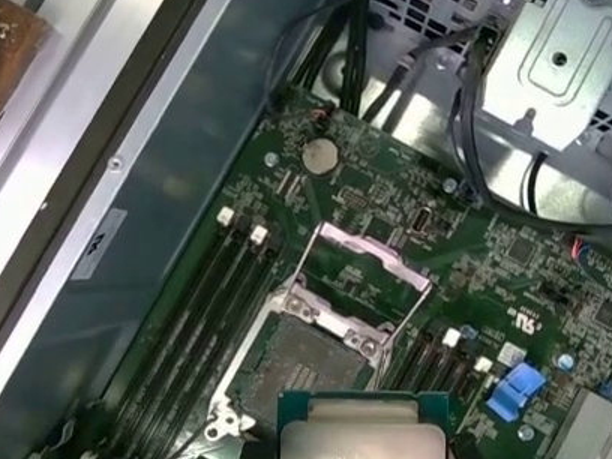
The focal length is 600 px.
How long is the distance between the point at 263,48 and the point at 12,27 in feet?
0.585

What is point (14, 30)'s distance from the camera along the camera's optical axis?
0.358m

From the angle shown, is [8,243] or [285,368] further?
[8,243]

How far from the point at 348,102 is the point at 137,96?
182 mm

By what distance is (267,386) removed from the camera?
0.323 m

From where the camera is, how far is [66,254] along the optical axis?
0.603 ft

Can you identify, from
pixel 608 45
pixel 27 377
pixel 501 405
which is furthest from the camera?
pixel 501 405

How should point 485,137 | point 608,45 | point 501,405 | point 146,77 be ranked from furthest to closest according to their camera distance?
1. point 485,137
2. point 501,405
3. point 608,45
4. point 146,77

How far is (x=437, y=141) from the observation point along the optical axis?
0.345 meters

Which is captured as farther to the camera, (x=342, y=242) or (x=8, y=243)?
(x=8, y=243)

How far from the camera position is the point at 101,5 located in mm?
368

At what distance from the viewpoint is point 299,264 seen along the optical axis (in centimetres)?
32.7

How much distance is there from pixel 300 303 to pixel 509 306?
114 millimetres

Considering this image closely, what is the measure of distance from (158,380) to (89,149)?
6.98 inches

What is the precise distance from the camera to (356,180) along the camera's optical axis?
0.332 metres

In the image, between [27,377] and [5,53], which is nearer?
[27,377]

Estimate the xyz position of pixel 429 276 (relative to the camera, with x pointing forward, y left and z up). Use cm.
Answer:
(32.6, -6.8, -2.6)

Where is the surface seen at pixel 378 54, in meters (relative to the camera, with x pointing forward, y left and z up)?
(0.355, -0.044, 0.105)

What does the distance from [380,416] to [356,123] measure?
21.0cm

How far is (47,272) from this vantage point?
18.4cm

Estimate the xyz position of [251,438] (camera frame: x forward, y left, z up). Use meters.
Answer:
(0.321, 0.029, -0.112)

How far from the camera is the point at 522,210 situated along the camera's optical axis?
1.080ft

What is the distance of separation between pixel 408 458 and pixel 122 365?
0.222 m
